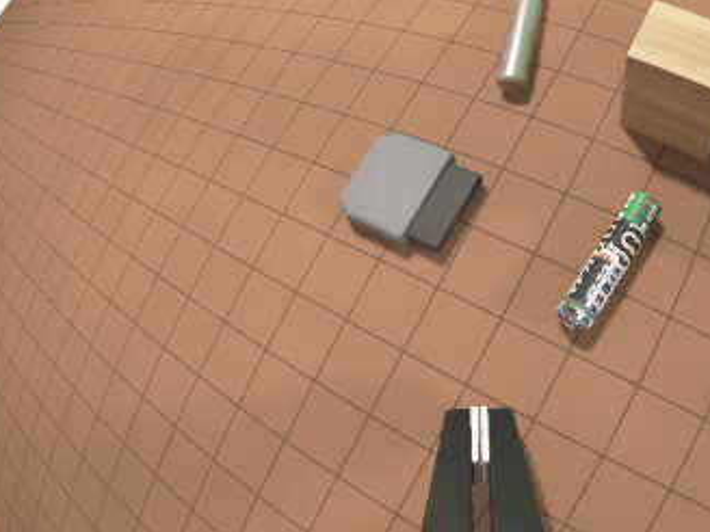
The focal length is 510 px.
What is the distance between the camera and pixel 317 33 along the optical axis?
21.4 cm

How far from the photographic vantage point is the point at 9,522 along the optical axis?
8.41 inches

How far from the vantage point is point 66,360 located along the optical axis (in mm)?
219

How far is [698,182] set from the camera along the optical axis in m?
0.132

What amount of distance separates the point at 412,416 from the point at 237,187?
0.373 ft

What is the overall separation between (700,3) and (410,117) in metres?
0.124

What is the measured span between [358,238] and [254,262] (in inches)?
1.62

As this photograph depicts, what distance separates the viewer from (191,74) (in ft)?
0.792

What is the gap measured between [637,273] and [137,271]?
0.193 metres

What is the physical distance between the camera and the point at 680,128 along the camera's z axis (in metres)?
0.129

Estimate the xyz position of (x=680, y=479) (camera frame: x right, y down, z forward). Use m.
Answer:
(0.087, 0.057, 0.110)

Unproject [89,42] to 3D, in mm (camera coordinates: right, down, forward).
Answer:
(-192, -159, 312)

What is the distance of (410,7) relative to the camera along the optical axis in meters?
0.199

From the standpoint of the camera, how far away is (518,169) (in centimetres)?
15.7
